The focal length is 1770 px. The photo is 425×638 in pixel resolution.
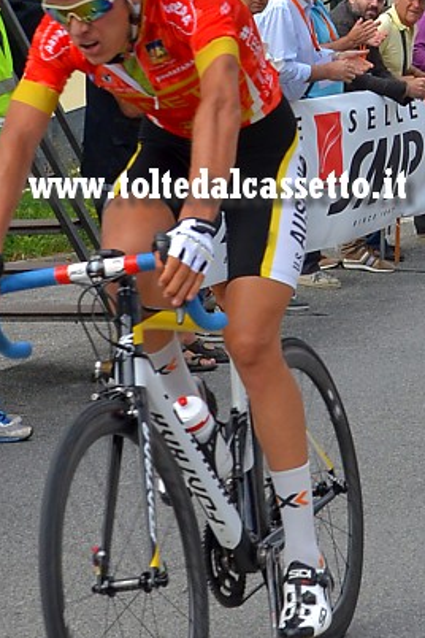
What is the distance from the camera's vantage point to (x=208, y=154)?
13.6ft

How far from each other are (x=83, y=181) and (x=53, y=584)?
18.9ft

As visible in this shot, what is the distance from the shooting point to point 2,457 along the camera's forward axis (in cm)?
773

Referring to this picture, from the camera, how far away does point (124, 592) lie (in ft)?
13.7

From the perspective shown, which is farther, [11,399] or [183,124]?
[11,399]

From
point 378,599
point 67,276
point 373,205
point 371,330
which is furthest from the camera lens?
point 373,205

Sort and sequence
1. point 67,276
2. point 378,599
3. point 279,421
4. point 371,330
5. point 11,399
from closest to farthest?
point 67,276 < point 279,421 < point 378,599 < point 11,399 < point 371,330

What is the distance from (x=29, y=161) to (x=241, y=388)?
2.88ft

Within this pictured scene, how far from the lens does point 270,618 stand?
4.84 m

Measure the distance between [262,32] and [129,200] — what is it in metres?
6.83

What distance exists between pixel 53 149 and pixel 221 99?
208 inches

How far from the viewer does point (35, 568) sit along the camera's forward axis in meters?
6.04

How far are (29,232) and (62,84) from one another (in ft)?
18.6

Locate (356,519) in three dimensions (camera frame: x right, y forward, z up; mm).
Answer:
(432, 5332, -603)

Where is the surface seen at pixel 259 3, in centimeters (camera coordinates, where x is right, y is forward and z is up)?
(30, 1137, 202)

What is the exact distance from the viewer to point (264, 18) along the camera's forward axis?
11352 mm

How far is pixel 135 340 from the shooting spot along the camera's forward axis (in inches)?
163

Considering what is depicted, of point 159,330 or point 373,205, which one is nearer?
point 159,330

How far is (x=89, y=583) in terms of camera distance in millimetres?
4098

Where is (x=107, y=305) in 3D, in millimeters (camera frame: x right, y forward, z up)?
(-256, 4297, 33)

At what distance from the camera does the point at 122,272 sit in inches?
157

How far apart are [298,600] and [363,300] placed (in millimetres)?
7084

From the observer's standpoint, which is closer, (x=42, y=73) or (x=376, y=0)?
(x=42, y=73)
